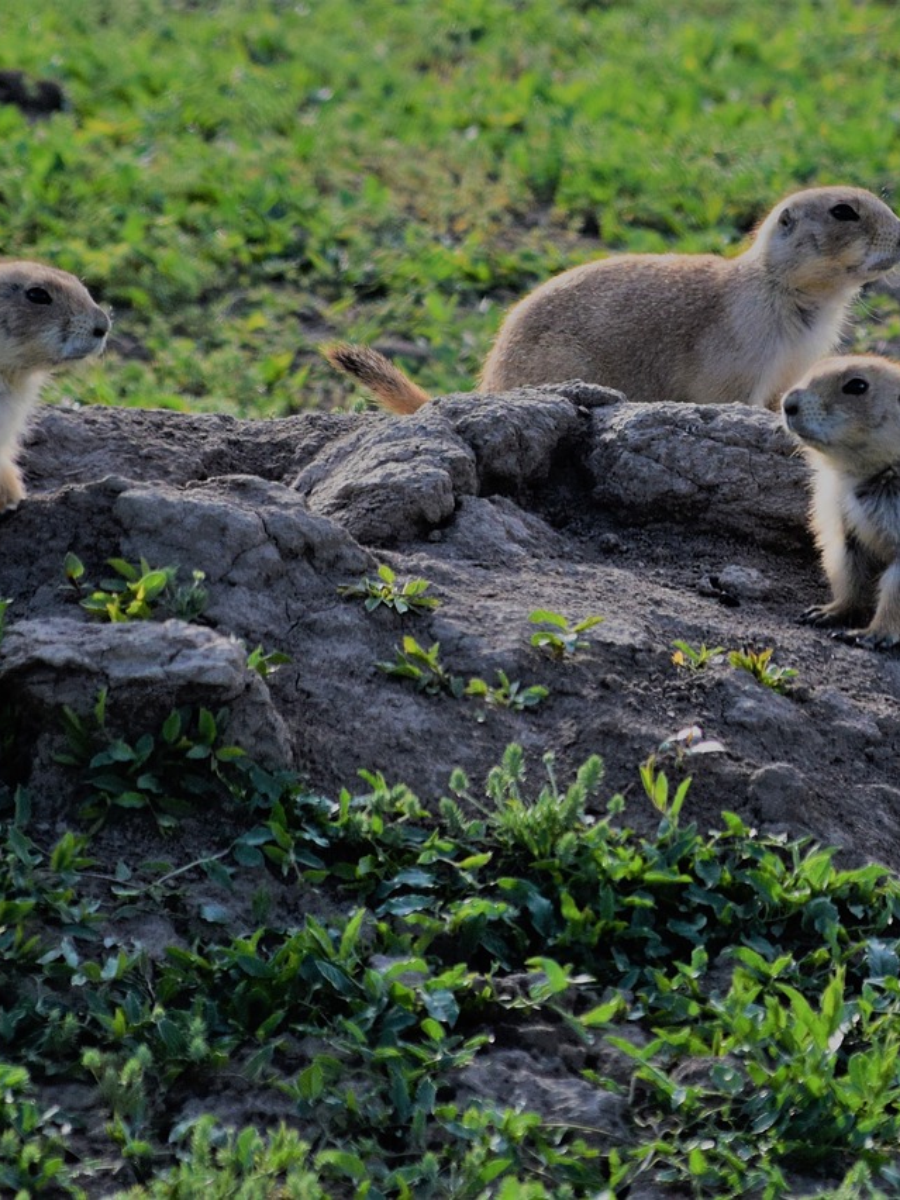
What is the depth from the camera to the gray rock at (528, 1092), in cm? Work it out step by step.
Edge pixels: (459, 1070), (626, 1113)
Real size across the view ≈ 38.1 cm
Size in pixels = √((626 - 459)² + (1113 - 1070)²) = 172 px
Focal length ≈ 4000 px
Distance = focal length · real size / size in pixels = 4000 · 38.1 / 172 = 886.0 cm
